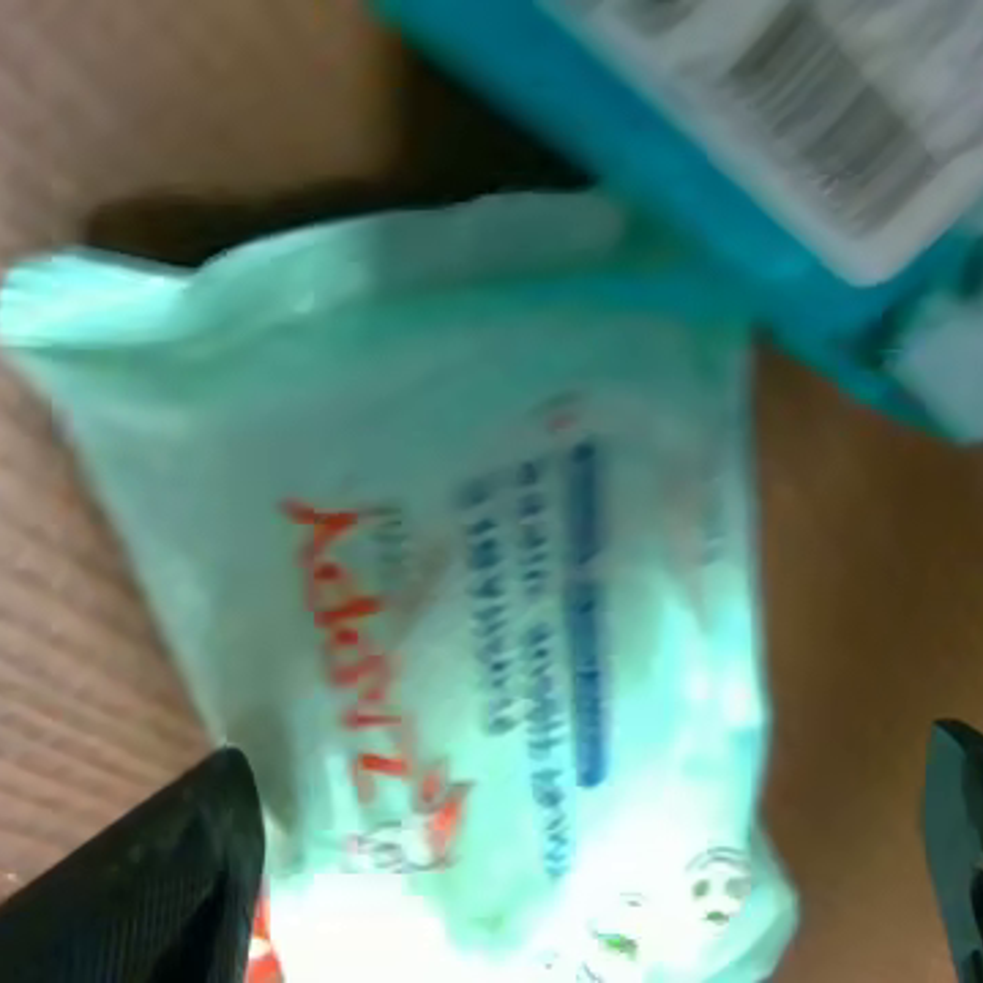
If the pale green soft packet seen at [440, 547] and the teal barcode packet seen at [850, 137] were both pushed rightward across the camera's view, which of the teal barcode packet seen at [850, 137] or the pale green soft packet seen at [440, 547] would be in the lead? the teal barcode packet
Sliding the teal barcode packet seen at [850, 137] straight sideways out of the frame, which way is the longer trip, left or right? left
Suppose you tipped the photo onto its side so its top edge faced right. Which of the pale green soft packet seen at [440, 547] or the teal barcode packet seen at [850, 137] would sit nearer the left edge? the pale green soft packet
